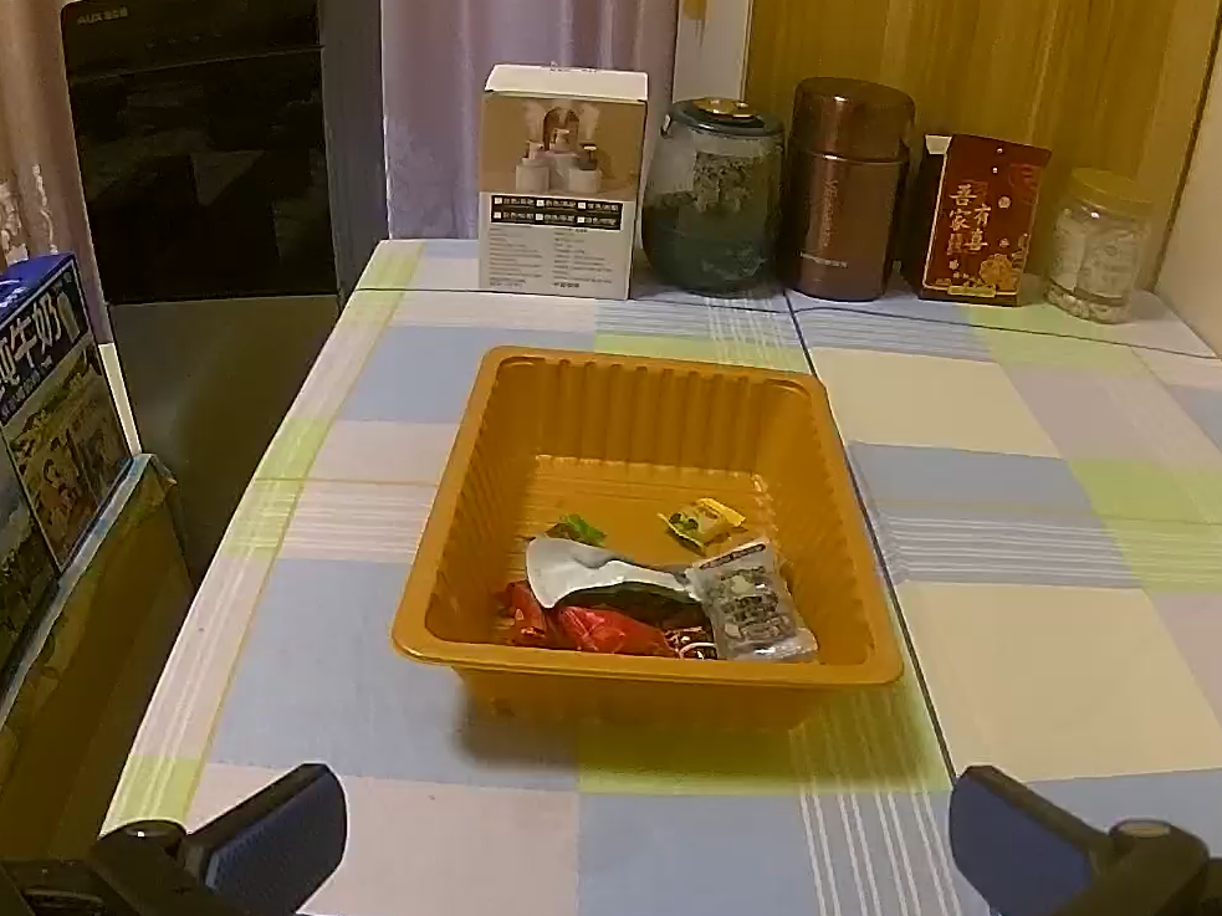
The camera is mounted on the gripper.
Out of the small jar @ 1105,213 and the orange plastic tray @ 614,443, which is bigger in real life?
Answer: The orange plastic tray.
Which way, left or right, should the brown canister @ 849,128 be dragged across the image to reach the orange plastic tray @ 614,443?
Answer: Left.
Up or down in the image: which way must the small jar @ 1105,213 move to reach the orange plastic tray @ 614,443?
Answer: Down.
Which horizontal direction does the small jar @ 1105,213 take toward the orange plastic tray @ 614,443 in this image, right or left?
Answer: Left.
